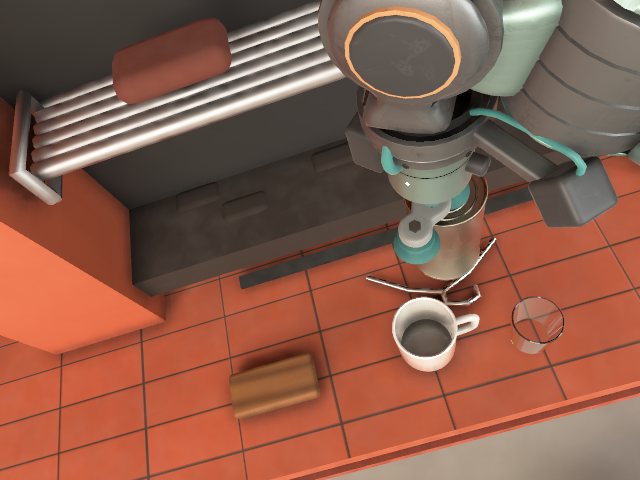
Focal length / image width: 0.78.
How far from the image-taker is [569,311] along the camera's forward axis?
0.76 metres

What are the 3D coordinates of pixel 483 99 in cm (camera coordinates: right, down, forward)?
(7.9, -6.8, 24.4)

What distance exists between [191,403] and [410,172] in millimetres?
687

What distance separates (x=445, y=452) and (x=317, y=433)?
2.954ft

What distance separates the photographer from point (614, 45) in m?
0.16

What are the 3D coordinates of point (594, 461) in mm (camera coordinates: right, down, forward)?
(772, 623, 1411)

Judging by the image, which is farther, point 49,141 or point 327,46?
point 49,141

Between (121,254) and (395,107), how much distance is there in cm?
70.7

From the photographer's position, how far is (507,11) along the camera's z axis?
0.17 m

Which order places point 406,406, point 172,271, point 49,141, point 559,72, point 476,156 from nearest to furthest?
1. point 559,72
2. point 476,156
3. point 49,141
4. point 406,406
5. point 172,271

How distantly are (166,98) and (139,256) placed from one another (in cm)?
33.4

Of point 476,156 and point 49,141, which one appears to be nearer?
point 476,156

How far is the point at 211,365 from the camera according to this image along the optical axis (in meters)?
0.85

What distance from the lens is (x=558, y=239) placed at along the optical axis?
0.81 metres

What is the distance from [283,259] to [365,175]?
0.22 meters

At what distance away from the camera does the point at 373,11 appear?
172mm

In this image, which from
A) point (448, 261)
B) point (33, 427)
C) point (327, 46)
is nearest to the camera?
point (327, 46)

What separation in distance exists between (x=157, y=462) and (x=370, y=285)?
445 mm

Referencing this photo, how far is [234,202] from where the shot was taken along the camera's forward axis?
847 mm

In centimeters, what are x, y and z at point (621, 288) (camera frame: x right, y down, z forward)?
(45.5, 7.3, 75.8)

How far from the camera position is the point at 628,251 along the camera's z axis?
2.557 feet

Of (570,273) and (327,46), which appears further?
(570,273)

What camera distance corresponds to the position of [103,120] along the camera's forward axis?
617 millimetres
